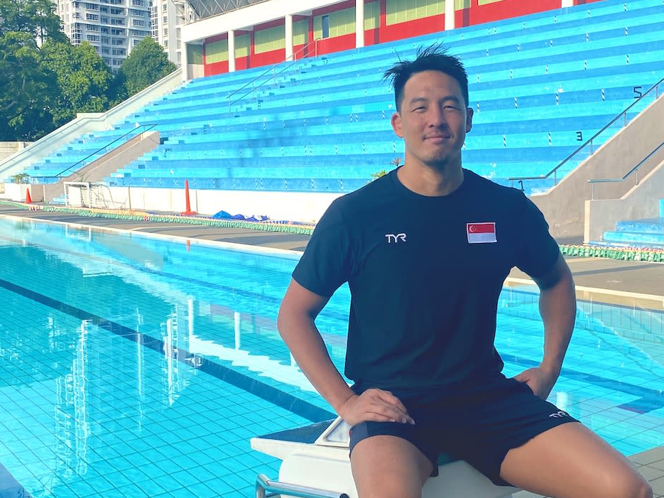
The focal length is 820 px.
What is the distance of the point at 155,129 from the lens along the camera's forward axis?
2957cm

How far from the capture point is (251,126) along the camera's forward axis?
78.8 ft

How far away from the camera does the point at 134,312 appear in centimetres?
858

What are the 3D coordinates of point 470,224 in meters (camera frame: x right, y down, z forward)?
(0.38, -0.07, 2.26)

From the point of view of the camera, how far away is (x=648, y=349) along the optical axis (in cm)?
649

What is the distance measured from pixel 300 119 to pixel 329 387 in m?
20.7

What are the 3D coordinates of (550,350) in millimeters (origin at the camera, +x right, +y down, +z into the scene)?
(650, 303, 2455)

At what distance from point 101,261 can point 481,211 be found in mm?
10926

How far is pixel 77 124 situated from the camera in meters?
36.7

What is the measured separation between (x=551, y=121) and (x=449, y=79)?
1406 centimetres

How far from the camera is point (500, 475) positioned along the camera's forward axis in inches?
84.9

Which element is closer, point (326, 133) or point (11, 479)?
point (11, 479)

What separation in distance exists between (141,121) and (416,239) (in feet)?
100

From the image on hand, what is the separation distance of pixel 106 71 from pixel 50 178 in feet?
93.4

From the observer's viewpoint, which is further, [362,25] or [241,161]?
[362,25]

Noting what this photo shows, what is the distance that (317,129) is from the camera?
21.1 meters

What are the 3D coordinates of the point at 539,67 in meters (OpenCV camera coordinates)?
(4.71, -4.11, 18.71)

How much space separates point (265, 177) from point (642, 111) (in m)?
8.77

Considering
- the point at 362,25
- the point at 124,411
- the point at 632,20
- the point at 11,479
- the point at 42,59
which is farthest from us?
the point at 42,59

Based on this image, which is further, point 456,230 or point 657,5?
point 657,5

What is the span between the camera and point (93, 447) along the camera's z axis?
457 centimetres

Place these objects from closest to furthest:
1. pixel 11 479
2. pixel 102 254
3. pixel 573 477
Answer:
pixel 573 477 → pixel 11 479 → pixel 102 254

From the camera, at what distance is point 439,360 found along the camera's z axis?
220 cm
